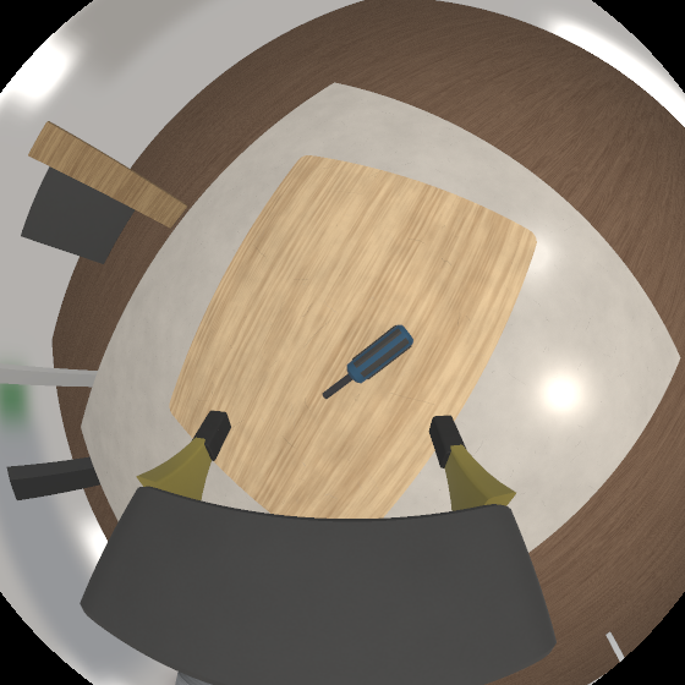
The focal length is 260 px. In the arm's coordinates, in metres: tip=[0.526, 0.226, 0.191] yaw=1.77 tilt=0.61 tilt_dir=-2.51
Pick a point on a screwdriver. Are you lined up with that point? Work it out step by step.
Screwdriver: pixel (374, 357)
Spot straight below the gripper: (372, 400)
Error right in the image ≈ 0.006 m
Error up in the image ≈ 0.041 m
Image right, in the arm's axes = (cos(yaw), sin(yaw)) = (cos(1.77), sin(1.77)) = (-0.198, 0.980)
Image up, in the arm's axes = (-sin(yaw), cos(yaw)) = (-0.980, -0.198)
Move = error right × image right + error up × image up = 0.006 × (-0.198, 0.980) + 0.041 × (-0.980, -0.198) = (-0.041, -0.002) m
Target = tip + move = (0.526, 0.226) + (-0.041, -0.002) = (0.485, 0.224) m
Length of the move = √((-0.041)² + (-0.002)²) = 0.041 m
Lined up (within 0.02 m)? 0.041 ≥ 0.02, so no
